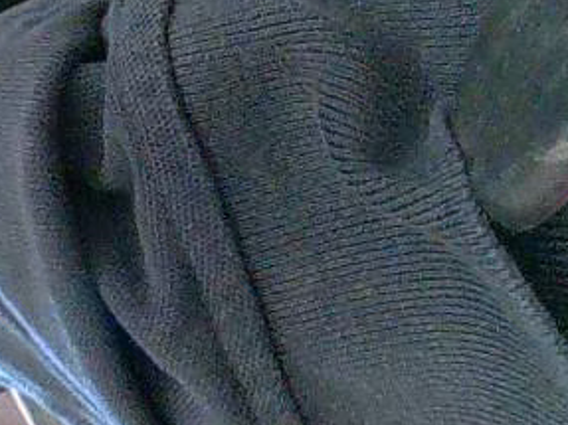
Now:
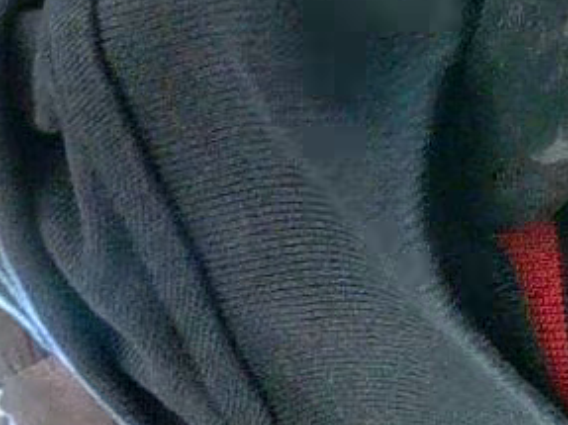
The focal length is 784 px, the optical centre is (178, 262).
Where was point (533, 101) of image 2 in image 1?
on the gripper
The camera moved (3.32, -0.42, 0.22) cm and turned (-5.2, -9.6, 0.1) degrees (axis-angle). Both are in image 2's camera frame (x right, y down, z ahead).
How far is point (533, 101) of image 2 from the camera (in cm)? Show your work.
Match in image 1: it moves with the camera, so can't triangulate
Estimated depth ≈ 7.7 cm
